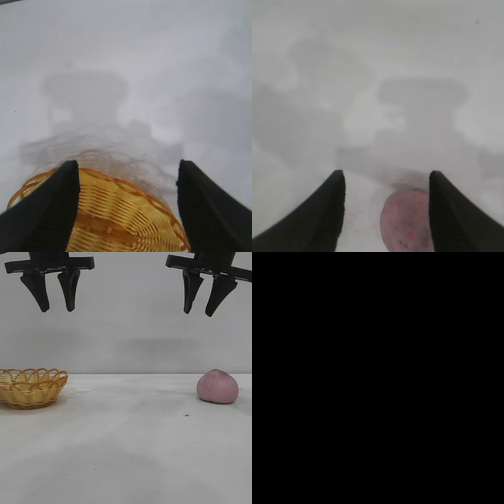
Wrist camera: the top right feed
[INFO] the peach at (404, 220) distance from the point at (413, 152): 0.07 metres
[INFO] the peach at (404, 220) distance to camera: 0.21 metres
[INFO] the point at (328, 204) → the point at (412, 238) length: 0.13 metres
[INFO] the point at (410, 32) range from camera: 0.25 metres
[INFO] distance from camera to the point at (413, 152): 0.26 metres
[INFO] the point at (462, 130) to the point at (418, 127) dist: 0.04 metres
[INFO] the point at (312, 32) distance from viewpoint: 0.26 metres
